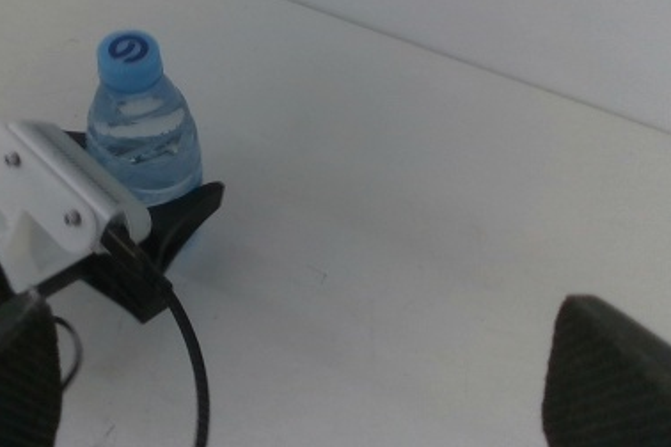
How far is it from the fingertips to the bottle located at (142, 133)?
[1] 0.311 m [2] 0.621 m
=> 1
